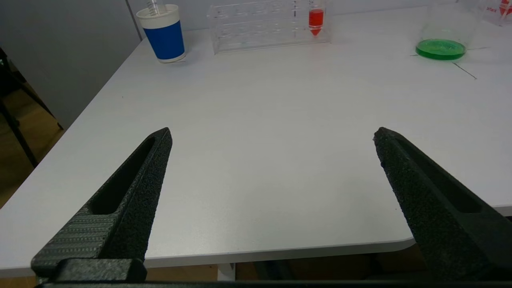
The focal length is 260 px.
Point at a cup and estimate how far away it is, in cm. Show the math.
Position in the image: (161, 25)
Edge pixels: (147, 37), (181, 31)
Size in pixels = sqrt((181 - 147)^2 + (37 - 31)^2) = 35 px
Physical size: about 6.6 cm
Depth = focal length * physical size / size in pixels = 260 * 6.6 / 35 = 49.0 cm
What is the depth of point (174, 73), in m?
0.490
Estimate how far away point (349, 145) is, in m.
0.300
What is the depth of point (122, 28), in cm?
70.8
